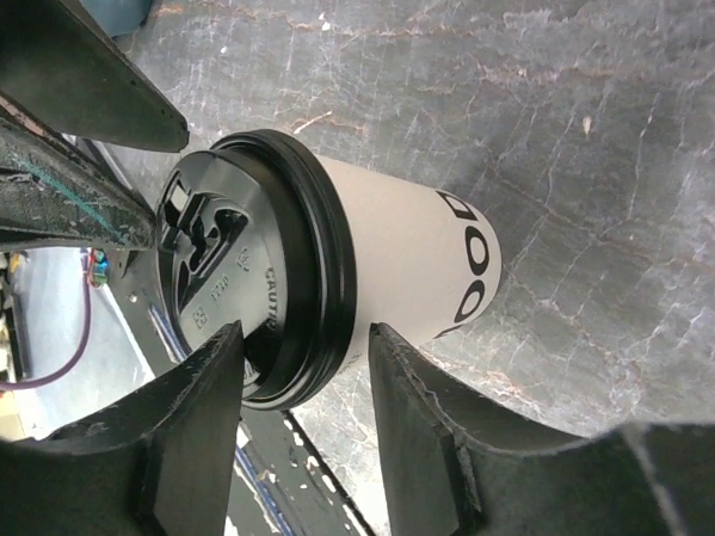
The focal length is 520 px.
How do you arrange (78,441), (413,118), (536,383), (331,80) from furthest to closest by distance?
(331,80) → (413,118) → (536,383) → (78,441)

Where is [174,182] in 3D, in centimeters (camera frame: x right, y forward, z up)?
(-6.1, 16.7, 2.8)

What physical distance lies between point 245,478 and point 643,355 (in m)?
0.275

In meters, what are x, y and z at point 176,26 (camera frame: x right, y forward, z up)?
(-0.150, 0.415, 0.199)

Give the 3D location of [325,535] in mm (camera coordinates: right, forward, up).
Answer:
(-20, 306, -161)

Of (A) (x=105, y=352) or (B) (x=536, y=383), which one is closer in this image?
(B) (x=536, y=383)

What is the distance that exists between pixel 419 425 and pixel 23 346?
917 mm

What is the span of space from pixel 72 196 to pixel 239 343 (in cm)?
6.1

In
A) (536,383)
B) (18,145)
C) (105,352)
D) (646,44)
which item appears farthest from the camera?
(105,352)

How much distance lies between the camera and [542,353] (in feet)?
0.700

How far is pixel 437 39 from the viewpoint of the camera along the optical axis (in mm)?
243

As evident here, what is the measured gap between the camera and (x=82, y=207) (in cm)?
13.5

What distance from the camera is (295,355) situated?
0.139 meters

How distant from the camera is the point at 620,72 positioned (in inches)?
7.54

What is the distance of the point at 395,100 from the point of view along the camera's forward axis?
261 mm

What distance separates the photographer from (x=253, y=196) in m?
0.139

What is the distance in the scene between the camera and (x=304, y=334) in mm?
138

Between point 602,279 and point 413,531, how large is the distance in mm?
147

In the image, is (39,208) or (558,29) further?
(558,29)

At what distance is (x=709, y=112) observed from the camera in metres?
0.174

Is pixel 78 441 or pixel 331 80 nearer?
pixel 78 441

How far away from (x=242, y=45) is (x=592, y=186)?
0.256m

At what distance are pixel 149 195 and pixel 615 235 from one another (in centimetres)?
39.2
